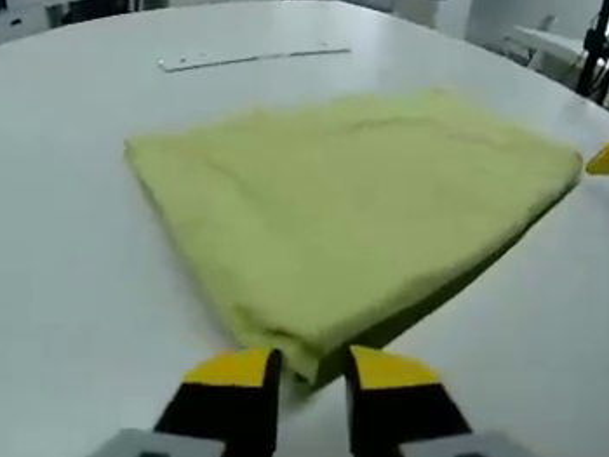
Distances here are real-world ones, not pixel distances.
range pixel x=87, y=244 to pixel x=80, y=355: 73 millimeters
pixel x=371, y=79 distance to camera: 438 millimeters
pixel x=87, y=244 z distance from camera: 184 millimeters
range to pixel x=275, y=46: 521 millimeters
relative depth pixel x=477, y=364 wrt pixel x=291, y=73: -275 millimeters
